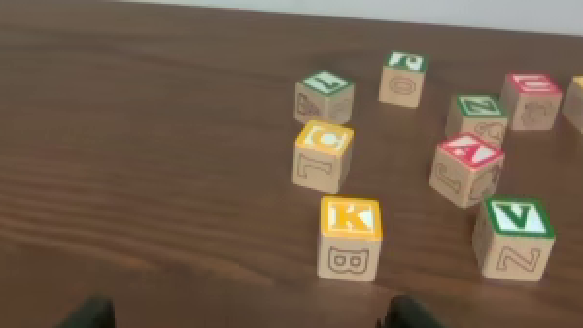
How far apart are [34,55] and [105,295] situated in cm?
28.8

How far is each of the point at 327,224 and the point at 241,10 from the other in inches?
13.70

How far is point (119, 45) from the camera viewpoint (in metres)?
0.539

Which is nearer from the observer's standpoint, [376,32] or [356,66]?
[356,66]

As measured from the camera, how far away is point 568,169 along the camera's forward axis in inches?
16.69

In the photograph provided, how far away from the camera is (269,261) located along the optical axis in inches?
13.36

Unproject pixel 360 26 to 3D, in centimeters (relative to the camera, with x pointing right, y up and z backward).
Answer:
(6.4, 13.1, -59.6)

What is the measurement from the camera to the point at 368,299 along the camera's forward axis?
32.3cm

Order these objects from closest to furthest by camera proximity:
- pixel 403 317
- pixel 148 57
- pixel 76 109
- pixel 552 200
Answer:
pixel 403 317 → pixel 552 200 → pixel 76 109 → pixel 148 57

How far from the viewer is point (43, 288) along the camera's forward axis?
0.314 metres

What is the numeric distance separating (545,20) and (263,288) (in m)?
0.419

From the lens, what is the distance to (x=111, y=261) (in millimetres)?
332

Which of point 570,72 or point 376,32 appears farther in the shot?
point 376,32

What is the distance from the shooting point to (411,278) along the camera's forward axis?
1.103 feet

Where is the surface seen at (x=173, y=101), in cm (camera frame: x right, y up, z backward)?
(-8.9, 4.7, -46.6)

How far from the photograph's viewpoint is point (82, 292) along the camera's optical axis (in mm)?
313

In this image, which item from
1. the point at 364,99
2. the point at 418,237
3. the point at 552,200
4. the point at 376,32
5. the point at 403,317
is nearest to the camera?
the point at 403,317

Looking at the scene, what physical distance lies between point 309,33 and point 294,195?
0.768 feet

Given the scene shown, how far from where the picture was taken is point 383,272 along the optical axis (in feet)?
1.111

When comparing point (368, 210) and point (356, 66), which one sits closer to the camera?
point (368, 210)

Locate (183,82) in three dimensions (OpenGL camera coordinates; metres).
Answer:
(-0.086, 0.065, -0.492)

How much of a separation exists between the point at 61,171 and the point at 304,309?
181mm

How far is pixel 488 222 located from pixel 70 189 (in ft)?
0.781
